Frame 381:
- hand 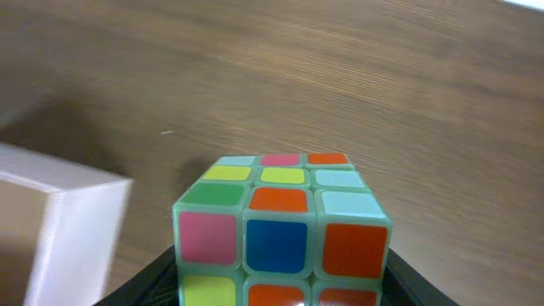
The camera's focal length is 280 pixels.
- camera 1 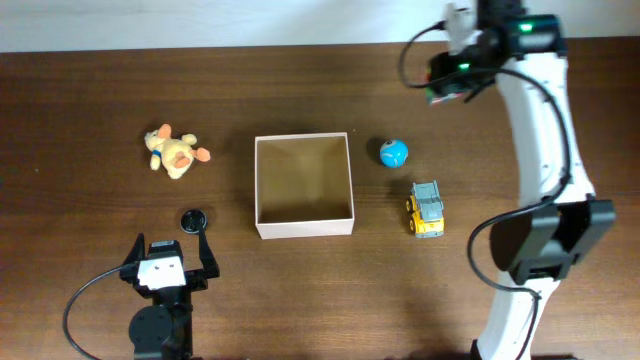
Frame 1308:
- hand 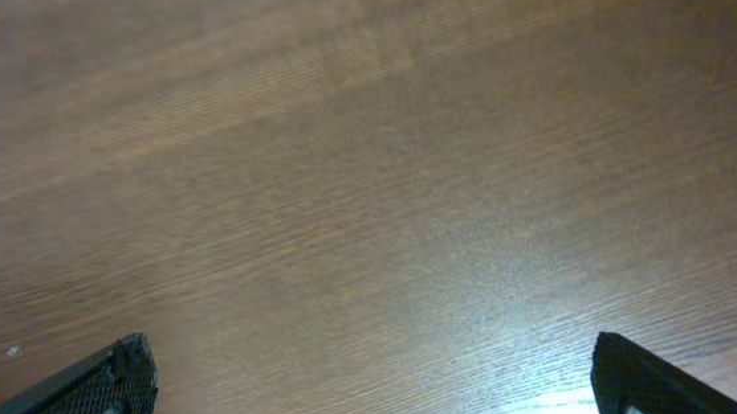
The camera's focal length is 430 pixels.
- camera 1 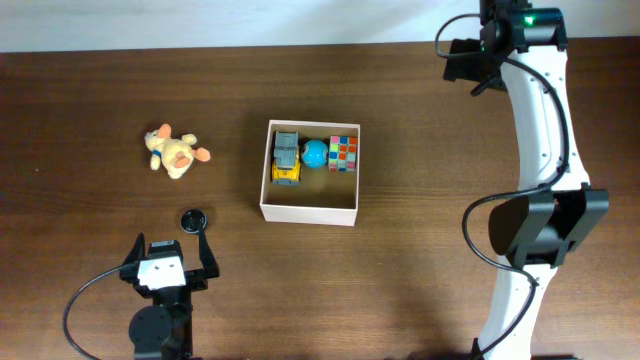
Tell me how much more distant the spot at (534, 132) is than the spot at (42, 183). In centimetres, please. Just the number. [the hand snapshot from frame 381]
8.2
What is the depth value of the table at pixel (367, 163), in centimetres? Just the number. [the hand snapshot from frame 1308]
30.0
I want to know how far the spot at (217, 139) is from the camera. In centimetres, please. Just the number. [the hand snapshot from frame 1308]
29.1
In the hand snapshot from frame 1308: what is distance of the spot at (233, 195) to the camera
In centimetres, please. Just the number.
29.2
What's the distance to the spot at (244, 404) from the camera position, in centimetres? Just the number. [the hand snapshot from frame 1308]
29.2
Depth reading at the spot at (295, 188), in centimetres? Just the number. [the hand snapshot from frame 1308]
29.5
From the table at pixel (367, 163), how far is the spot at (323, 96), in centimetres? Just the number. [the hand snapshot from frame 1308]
5.6
